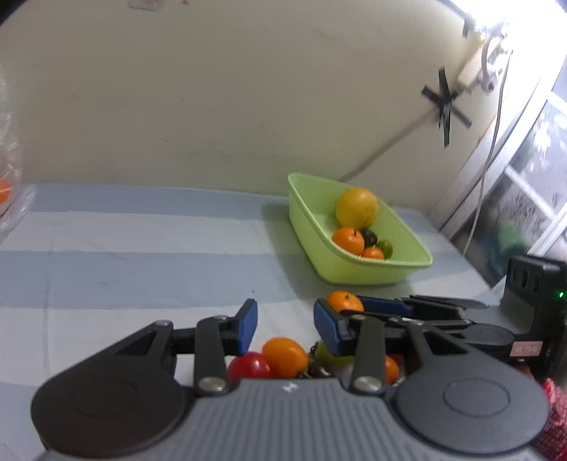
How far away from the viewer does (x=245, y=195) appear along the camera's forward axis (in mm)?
347

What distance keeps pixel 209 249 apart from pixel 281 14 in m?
0.253

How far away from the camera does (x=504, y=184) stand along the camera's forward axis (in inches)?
20.16

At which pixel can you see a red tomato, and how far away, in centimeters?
(248, 367), 14.2 centimeters

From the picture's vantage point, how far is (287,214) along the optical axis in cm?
34.8

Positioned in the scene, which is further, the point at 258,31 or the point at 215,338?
the point at 258,31

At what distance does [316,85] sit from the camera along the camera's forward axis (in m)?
0.280

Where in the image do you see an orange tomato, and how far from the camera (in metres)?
[285,356], 0.156 metres

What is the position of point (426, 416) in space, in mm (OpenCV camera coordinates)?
(32, 40, 45)

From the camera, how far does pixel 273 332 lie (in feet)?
0.638

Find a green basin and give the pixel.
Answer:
[319, 227]

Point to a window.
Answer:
[532, 184]

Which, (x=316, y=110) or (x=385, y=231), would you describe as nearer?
(x=316, y=110)

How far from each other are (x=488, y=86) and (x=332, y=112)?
0.304 meters

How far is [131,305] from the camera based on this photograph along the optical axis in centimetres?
16.2

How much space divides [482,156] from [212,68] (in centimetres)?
66.0

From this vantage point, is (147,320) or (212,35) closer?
(147,320)

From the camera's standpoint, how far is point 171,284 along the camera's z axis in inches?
7.57

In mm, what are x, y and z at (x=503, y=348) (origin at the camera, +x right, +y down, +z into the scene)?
(139, 69, 118)

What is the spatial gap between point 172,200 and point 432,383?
28.9cm

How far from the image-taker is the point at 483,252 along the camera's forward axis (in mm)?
585

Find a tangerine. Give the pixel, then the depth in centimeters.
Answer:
(344,301), 21.1 centimeters
